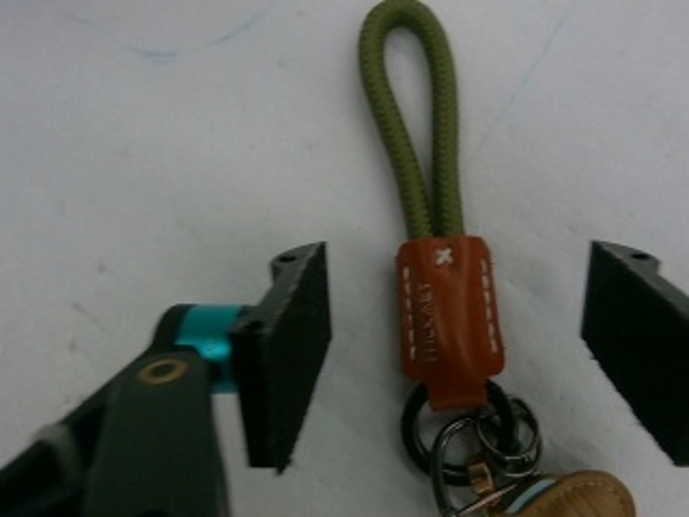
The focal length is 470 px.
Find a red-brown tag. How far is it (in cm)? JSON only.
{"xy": [448, 306], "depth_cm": 10.7}
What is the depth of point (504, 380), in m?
0.118
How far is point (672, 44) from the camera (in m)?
0.129
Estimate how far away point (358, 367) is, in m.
0.118
